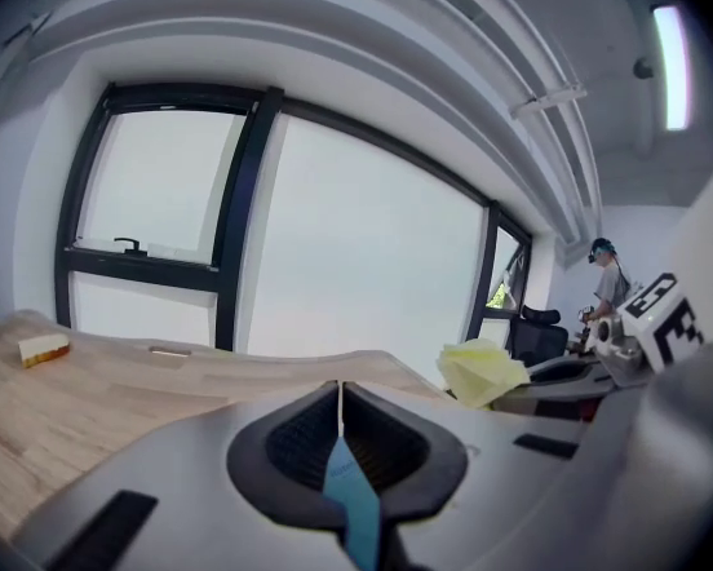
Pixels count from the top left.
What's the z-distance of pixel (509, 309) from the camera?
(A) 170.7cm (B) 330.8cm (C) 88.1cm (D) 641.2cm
A
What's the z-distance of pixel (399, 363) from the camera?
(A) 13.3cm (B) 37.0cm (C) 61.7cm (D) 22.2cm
C
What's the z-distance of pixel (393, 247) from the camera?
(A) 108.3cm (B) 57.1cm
A
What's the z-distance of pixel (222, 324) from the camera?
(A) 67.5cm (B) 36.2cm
A
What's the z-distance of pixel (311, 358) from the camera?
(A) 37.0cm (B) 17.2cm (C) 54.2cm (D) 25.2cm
C
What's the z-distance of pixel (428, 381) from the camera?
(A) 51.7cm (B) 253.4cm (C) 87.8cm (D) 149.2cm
A
